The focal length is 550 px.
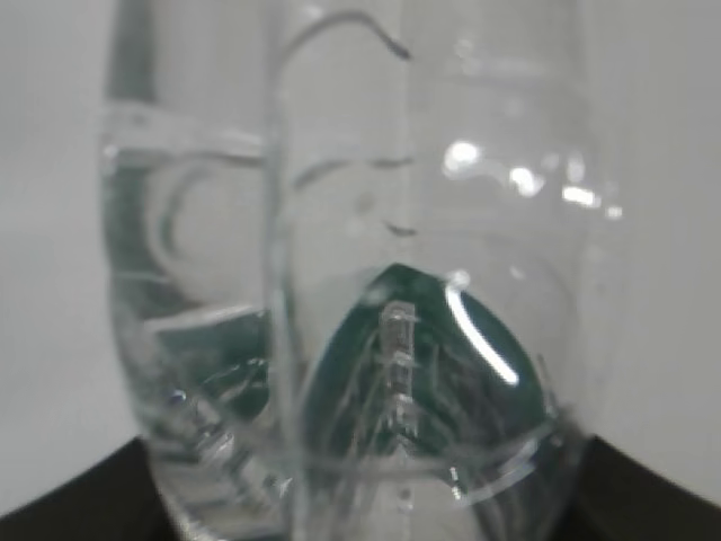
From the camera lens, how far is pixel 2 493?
22.9 centimetres

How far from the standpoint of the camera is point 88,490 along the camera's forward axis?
69 mm

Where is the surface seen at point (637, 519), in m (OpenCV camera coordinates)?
(0.030, 0.029, 0.061)

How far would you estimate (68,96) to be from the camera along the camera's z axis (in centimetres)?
24.8

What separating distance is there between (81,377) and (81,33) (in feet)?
0.525

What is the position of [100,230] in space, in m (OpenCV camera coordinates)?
(-0.123, -0.009, 0.260)

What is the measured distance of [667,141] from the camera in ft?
0.948

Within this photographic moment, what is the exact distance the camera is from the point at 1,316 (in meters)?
0.222

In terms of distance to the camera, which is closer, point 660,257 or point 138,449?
point 138,449

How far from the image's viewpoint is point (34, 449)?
24.4cm

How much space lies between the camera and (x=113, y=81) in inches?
10.47

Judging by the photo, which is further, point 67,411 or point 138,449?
point 67,411

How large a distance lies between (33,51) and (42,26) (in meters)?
0.012

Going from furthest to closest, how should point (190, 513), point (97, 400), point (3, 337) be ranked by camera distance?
1. point (97, 400)
2. point (3, 337)
3. point (190, 513)

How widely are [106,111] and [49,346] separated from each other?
11.2 centimetres

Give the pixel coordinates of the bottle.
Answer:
(373, 282)

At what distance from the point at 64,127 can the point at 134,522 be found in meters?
0.230

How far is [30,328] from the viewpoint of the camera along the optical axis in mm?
237
